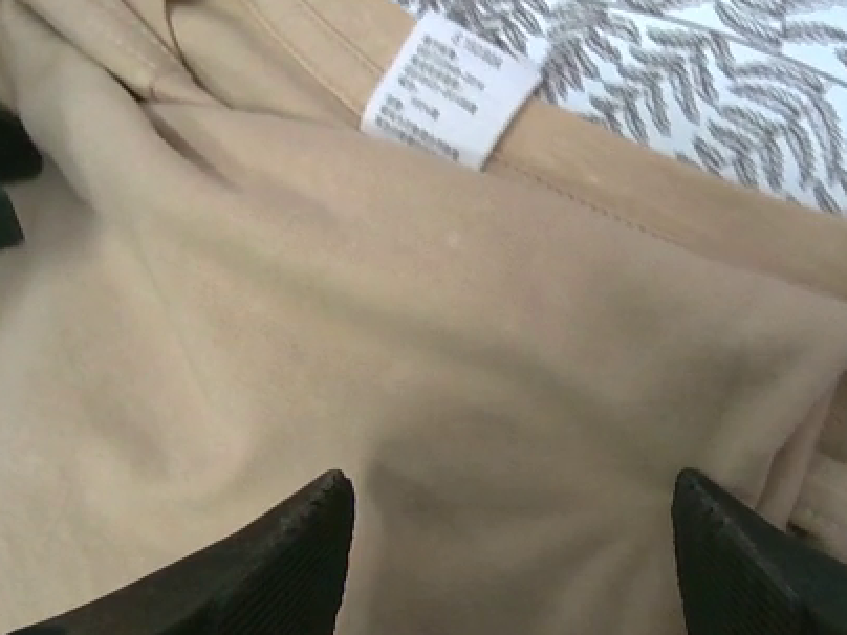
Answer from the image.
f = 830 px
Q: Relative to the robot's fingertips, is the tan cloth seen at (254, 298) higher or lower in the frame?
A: higher
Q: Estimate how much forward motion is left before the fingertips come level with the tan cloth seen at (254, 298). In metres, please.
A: 0.040
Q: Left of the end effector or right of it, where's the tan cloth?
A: left
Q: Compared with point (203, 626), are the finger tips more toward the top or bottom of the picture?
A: top
